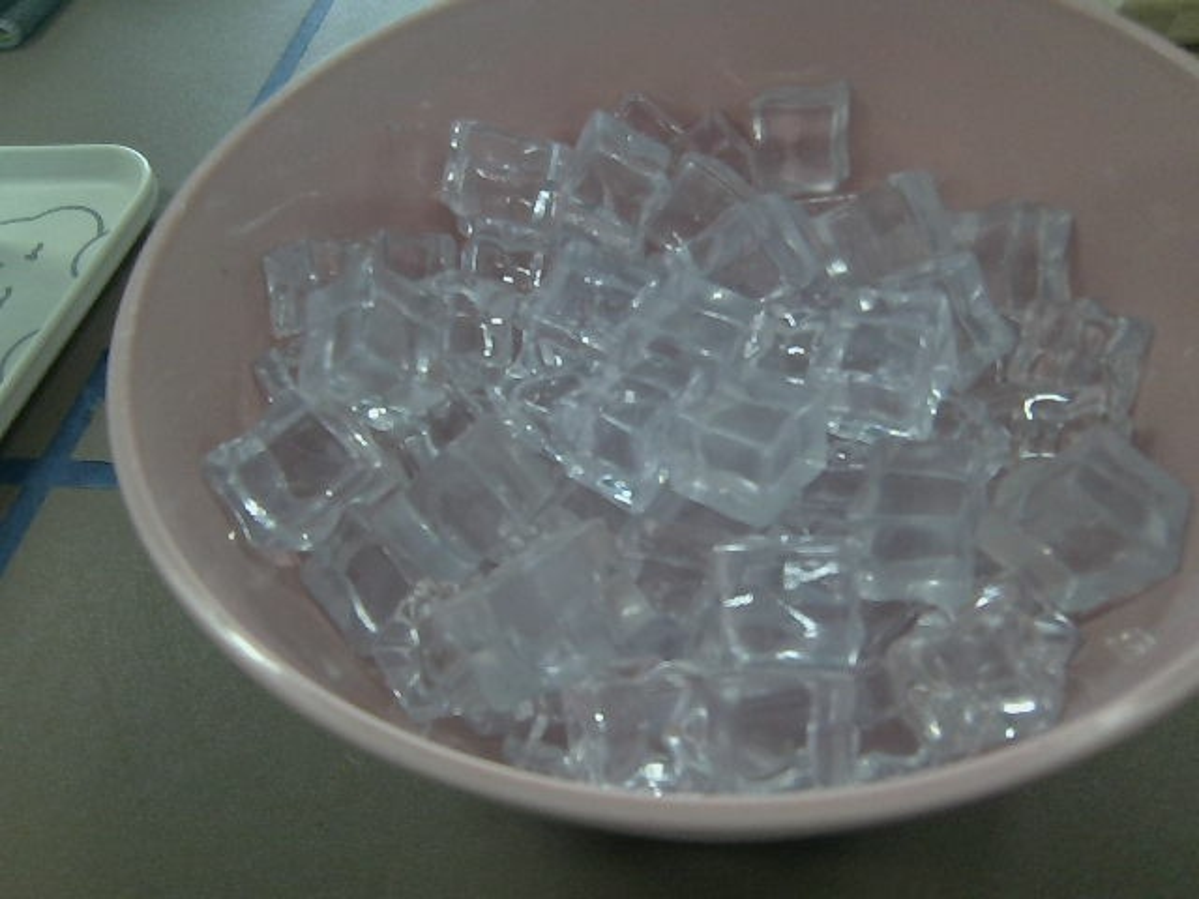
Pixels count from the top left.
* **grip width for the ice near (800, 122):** 24 mm
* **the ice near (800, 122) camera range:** 222 mm
